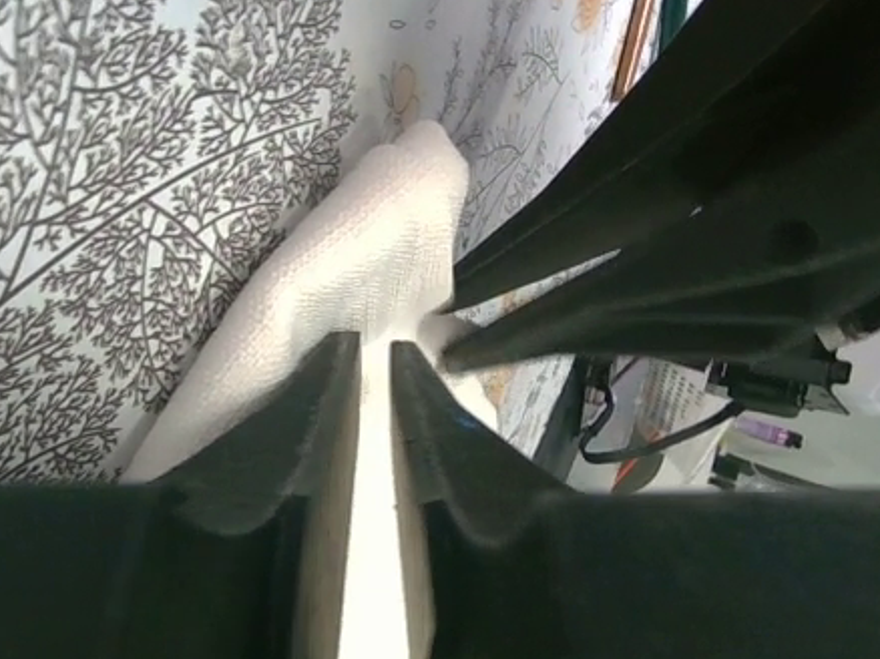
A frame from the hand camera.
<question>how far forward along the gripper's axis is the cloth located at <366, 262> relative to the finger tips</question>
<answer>0.8 cm</answer>
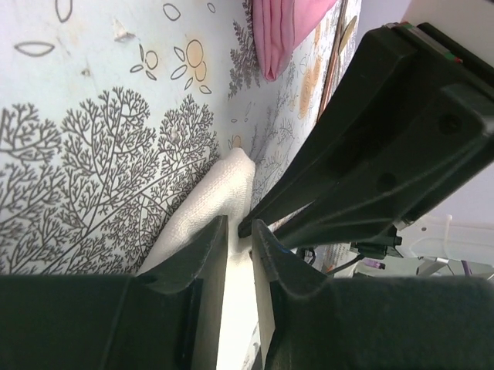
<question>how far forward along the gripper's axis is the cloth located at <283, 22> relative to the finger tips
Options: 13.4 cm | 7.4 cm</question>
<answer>7.4 cm</answer>
